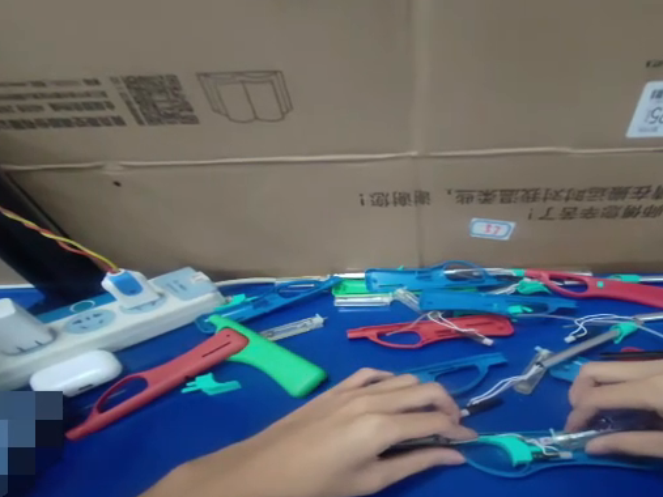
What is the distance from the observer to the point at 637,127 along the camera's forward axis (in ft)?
1.060

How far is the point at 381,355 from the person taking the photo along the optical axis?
1.147 feet

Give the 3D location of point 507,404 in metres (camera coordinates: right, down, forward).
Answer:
(0.131, 0.153, 0.276)

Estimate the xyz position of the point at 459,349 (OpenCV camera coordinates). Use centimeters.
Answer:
(10.9, 11.3, 33.9)

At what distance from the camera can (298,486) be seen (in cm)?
19.9

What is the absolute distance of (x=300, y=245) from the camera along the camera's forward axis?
466 millimetres

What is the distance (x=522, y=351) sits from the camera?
1.056 ft

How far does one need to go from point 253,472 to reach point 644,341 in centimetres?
33.3

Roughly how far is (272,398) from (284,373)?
0.029 metres

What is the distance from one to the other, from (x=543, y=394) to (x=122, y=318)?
380 mm

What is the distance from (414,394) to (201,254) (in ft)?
1.047

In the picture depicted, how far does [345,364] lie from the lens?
34.5 cm

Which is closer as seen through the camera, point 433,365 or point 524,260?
point 433,365

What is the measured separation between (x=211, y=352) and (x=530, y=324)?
286 millimetres

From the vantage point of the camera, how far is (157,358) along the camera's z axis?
1.347 feet

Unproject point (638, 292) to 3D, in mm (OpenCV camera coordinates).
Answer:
(306, 51, 369)

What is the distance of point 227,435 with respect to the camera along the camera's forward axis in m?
0.306

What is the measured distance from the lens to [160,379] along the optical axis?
1.168 ft

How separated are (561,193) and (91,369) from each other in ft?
1.501
